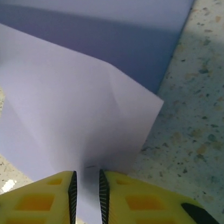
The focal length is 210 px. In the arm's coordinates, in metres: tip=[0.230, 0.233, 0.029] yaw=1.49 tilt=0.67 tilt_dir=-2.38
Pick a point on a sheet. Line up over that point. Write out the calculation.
Sheet: pixel (87, 179)
Where the gripper would land: (107, 168)
Offset right in the picture ~ -0.012 m
Offset up in the picture ~ -0.009 m
Picture right, in the arm's axes = (cos(yaw), sin(yaw)) = (cos(1.49), sin(1.49)) = (0.081, 0.997)
Picture up, in the arm's axes = (-sin(yaw), cos(yaw)) = (-0.997, 0.081)
Move = offset right * picture right + offset up * picture up = -0.012 * (0.081, 0.997) + (-0.009) * (-0.997, 0.081) = (0.008, -0.013) m
Goal = tip + move = (0.230, 0.233) + (0.008, -0.013) = (0.238, 0.220) m
Length of the move = sqrt(0.008**2 + (-0.013)**2) = 0.015 m
Lined up before the move (within 0.02 m)? 0.015 < 0.02, so yes
